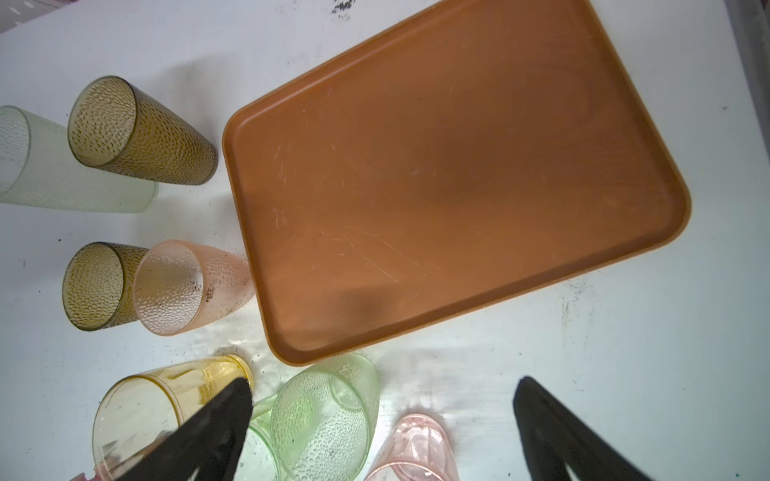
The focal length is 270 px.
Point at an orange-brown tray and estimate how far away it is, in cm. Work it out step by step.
Pixel: (458, 167)
Opposite edges: (241, 228), (636, 94)
Size in pixels = √((636 - 241)² + (228 - 94)²) = 417 px
Physical size ≈ 38.2 cm
Depth = focal length × physical size / size in pixels = 270 × 38.2 / 417 = 24.7 cm
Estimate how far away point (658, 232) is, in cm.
21.3
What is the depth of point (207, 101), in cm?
33.1
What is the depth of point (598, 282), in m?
0.224
